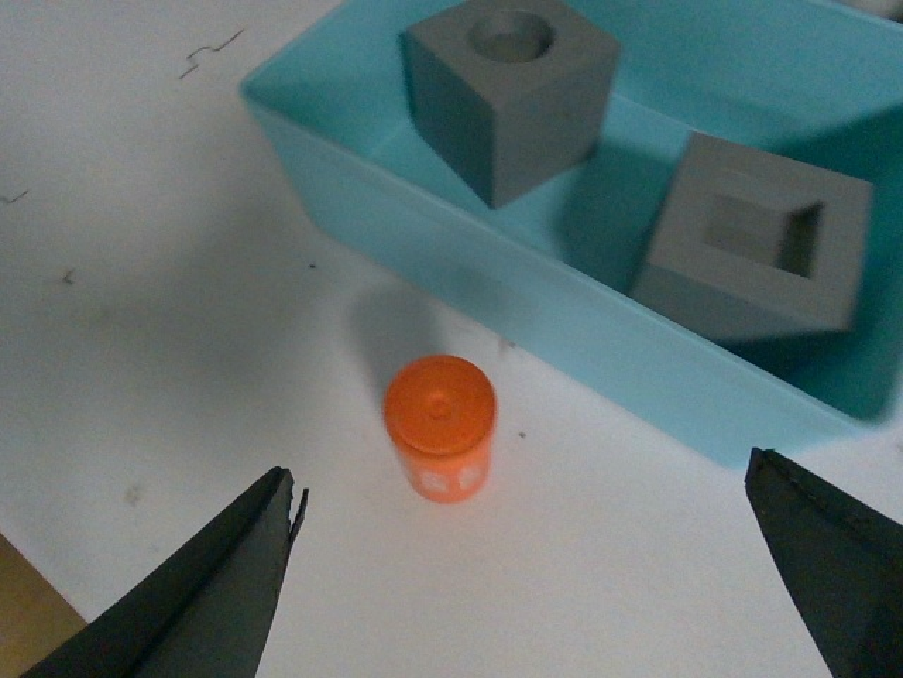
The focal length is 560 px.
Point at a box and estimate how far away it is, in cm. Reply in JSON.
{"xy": [797, 81], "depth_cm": 33.7}
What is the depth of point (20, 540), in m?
0.285
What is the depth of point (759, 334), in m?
0.260
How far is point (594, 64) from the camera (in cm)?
31.9
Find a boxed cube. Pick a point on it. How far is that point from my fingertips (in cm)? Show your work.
Where the fingertips would meet: pixel (496, 472), depth ≈ 10.0 cm
Boxed cube: pixel (510, 76), depth ≈ 30.8 cm
Forward = object depth − fingertip depth = 30.8 − 10.0 = 20.8 cm
Right of the fingertips ≈ 2.4 cm
Down from the fingertips ≈ -17.1 cm
Straight-line distance = √(forward² + right² + down²) = √(20.8² + 2.4² + (-17.1)²) = 27.0 cm
